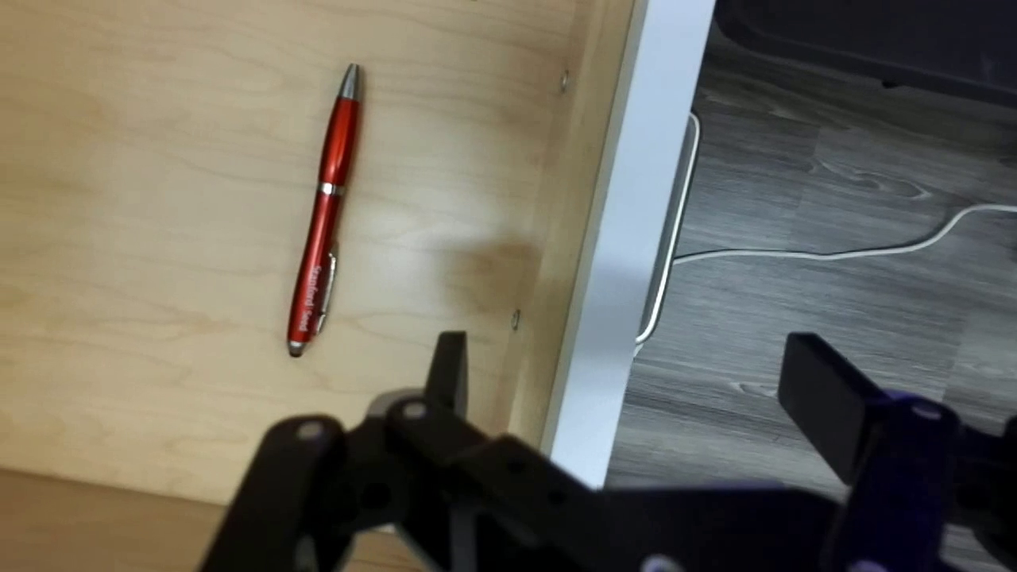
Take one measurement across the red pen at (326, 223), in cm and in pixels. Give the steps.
Actual span ≈ 13.5 cm
Edge pixels: (300, 355), (358, 66)
Span in pixels = √((358 - 300)² + (355 - 66)²) = 295 px
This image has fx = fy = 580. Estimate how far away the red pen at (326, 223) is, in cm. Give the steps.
Distance = focal length · actual span / span in pixels = 580 · 13.5 / 295 = 26.5 cm
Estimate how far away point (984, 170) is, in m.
1.006
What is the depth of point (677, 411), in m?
1.047
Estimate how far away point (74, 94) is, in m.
0.256
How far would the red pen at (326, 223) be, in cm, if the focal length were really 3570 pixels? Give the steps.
Distance = focal length · actual span / span in pixels = 3570 · 13.5 / 295 = 163.4 cm
